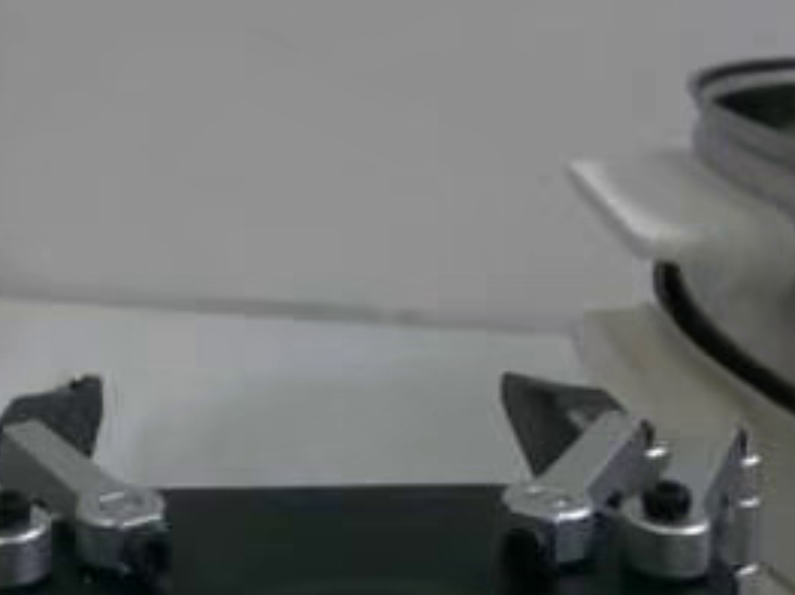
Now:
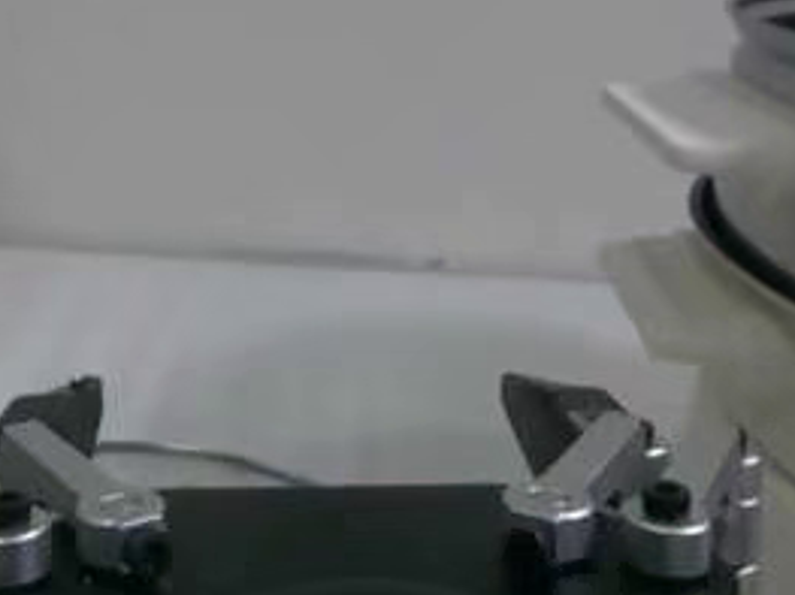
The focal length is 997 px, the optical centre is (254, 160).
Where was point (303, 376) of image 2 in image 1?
[279, 432]
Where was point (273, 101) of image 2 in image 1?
[252, 152]
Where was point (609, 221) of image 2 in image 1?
[584, 273]
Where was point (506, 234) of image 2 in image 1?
[483, 285]
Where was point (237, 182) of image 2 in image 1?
[216, 232]
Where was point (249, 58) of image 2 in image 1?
[228, 110]
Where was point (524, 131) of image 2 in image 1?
[500, 184]
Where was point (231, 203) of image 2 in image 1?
[210, 253]
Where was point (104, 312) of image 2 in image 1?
[81, 365]
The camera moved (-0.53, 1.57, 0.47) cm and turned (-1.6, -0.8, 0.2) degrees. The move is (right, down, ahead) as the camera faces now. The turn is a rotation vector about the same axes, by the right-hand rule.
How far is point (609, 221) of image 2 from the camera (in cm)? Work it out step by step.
Same point in image 1: (584, 273)
Lens distortion: small
With the camera's turn undone = (584, 273) rotated by (1.6, 0.8, -0.2) degrees = (599, 244)
Parallax in y = 244 - 221 = 23 px
Pixels from centre = 244 - 160 = 84 px
Depth = (focal length * move down - pixels from centre * move ahead) / parallax = (997 * 1.57 - 84 * 0.47) / 23 = (1565.29 - 39.48) / 23 = 1525.81 / 23 = 66.3 cm
